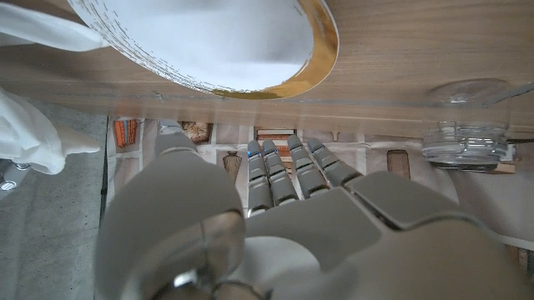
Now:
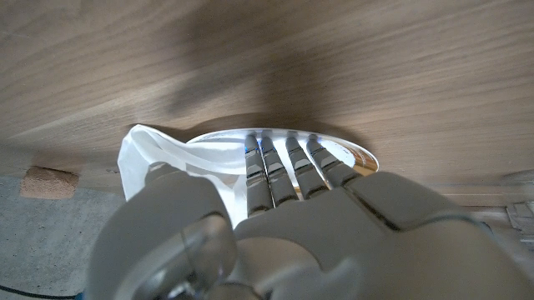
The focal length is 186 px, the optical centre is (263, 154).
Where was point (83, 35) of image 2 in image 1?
out of view
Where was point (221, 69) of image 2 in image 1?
out of view
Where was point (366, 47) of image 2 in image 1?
out of view
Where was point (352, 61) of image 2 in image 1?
out of view
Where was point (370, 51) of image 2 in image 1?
out of view
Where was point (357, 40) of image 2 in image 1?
out of view
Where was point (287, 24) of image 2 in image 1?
out of view
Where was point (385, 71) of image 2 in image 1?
out of view
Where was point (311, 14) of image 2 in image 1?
out of view
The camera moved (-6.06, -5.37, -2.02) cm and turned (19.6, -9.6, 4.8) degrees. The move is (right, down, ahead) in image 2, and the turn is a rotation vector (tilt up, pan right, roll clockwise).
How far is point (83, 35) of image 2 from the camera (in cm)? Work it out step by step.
Match in image 1: out of view, so can't triangulate
Estimated depth ≈ 7.8 cm
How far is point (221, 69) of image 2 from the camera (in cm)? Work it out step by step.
Match in image 1: out of view, so can't triangulate
Estimated depth ≈ 9.0 cm
